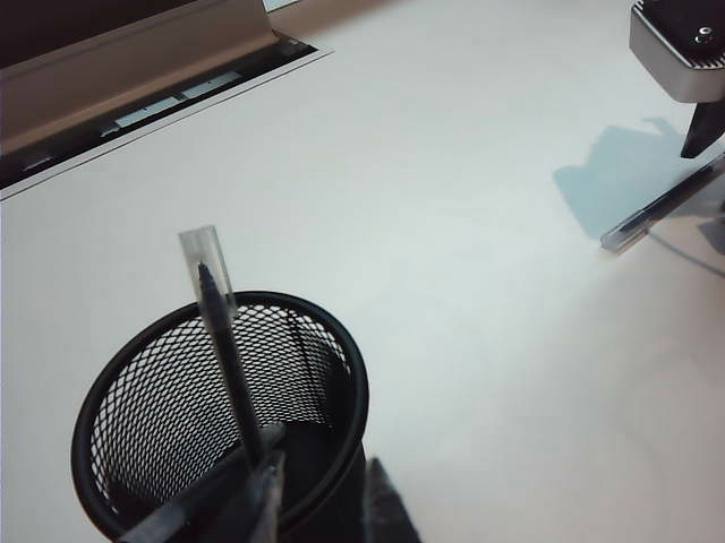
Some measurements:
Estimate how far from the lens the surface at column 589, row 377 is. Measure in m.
0.264 meters.
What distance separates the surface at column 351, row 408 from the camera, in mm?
159 millimeters.
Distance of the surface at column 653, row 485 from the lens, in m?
0.225 meters.
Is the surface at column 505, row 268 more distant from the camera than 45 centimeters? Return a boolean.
False
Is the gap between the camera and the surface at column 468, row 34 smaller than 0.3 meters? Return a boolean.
False
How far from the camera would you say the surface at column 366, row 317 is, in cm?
30.4 centimeters.
